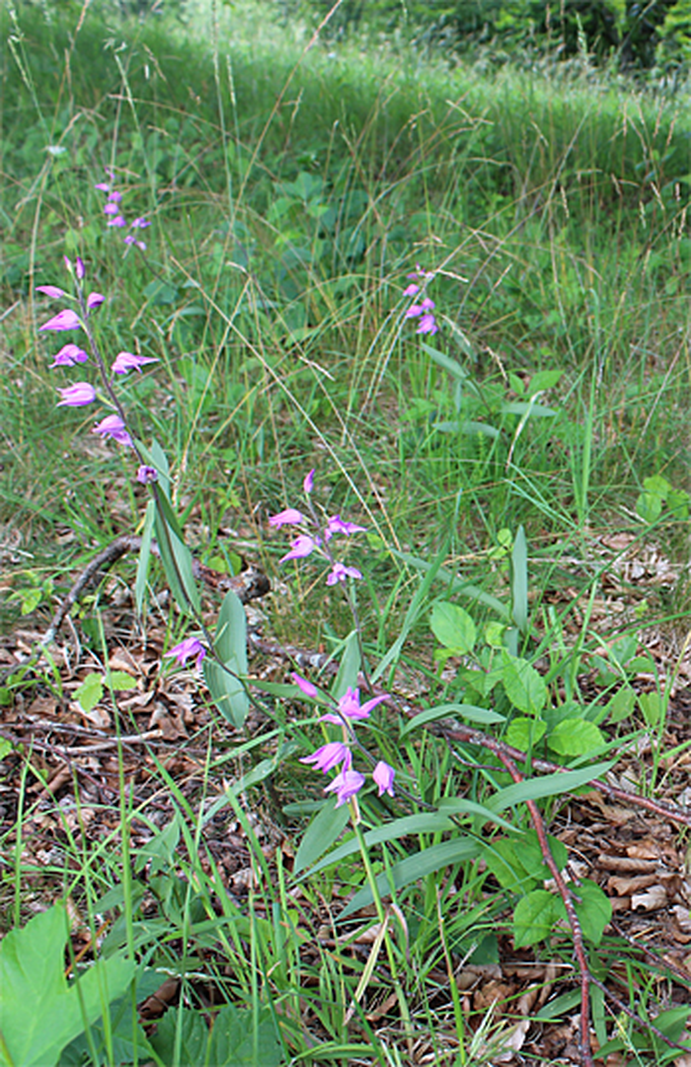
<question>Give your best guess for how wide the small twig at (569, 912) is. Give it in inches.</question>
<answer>0.2 inches</answer>
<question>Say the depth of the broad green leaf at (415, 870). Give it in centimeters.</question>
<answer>67.4 centimeters</answer>
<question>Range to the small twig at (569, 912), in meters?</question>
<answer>0.664 meters</answer>
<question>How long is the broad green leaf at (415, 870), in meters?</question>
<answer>0.111 meters</answer>
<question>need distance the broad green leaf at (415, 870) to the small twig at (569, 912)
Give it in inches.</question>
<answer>4.3 inches</answer>
